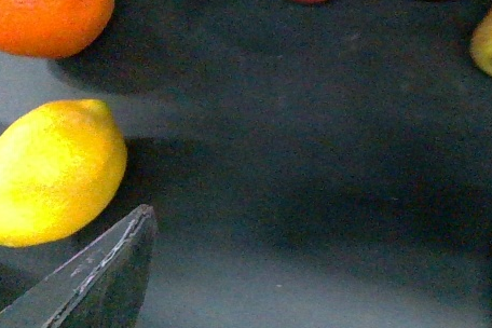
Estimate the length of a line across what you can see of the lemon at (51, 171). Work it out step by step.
True size ≈ 7.2 cm
Opposite edges: (48, 103), (55, 241)
Size in the image = √((55 - 48)² + (241 - 103)²) = 138 px
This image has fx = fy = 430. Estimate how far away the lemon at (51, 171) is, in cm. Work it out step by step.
Depth = focal length · true size / size in the image = 430 · 7.2 / 138 = 22.4 cm
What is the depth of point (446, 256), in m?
0.210
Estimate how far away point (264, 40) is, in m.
0.275
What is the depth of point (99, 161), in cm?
22.3
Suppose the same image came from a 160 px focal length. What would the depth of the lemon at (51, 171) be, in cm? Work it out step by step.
Depth = focal length · true size / size in the image = 160 · 7.2 / 138 = 8.3 cm
